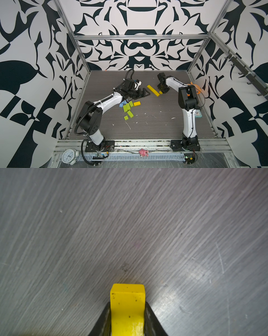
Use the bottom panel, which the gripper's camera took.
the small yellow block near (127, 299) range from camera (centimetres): 7.8
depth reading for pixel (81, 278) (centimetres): 9.7
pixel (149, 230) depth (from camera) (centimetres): 8.5
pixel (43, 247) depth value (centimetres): 9.6
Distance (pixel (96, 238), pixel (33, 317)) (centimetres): 11.9
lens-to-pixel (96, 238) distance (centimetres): 9.0
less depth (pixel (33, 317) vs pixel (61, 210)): pixel (61, 210)
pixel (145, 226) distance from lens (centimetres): 8.4
